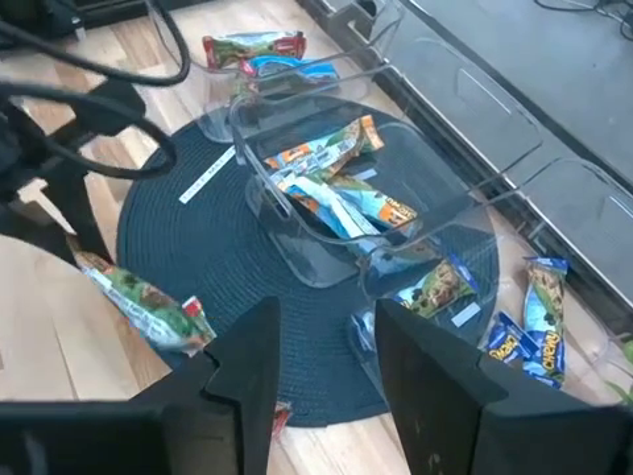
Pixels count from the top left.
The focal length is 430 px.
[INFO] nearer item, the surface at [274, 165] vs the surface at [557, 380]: the surface at [557, 380]
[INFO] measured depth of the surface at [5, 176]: 0.241 m
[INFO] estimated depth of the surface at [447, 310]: 0.404 m
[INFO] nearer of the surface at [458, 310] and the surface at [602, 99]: the surface at [458, 310]
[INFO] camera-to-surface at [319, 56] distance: 0.583 m
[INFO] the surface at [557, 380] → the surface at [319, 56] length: 0.468 m
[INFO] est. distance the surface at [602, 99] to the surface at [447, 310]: 2.135 m
